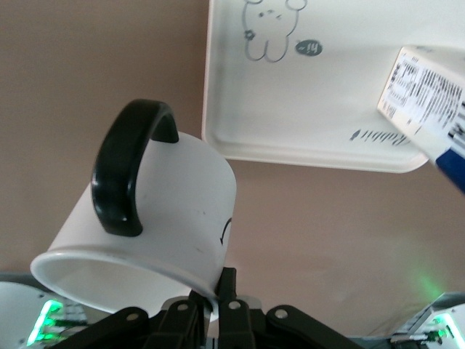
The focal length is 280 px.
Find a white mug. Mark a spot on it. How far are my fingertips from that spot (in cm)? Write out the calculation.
Where the fingertips would meet: at (217, 284), depth ≈ 16.4 cm
White mug: at (139, 245), depth ≈ 11.8 cm
Ahead = object depth − fingertip depth = 11.8 − 16.4 = -4.6 cm
Right of the fingertips ≈ -2.9 cm
Down from the fingertips ≈ -3.4 cm
Total distance = √(ahead² + right² + down²) = √((-4.6)² + (-2.9)² + (-3.4)²) = 6.4 cm
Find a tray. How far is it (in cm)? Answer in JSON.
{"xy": [299, 68], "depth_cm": 29.9}
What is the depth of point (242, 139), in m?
0.353
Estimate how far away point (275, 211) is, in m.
0.443
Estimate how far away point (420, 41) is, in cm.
28.6
